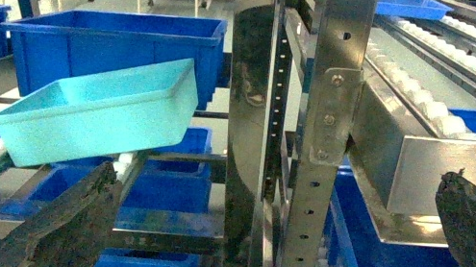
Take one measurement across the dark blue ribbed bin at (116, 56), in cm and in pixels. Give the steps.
True size ≈ 47.0 cm
Edges: (14, 48), (222, 65)
Size in the image = sqrt((222 - 14)^2 + (65 - 48)^2) = 209 px
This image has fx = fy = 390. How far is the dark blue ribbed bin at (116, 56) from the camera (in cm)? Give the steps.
Depth = focal length * true size / size in the image = 390 * 47.0 / 209 = 87.7 cm
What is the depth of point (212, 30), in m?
1.166
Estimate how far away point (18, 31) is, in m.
0.841
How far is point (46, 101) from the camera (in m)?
0.808
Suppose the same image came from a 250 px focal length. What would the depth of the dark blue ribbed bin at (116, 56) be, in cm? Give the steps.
Depth = focal length * true size / size in the image = 250 * 47.0 / 209 = 56.2 cm
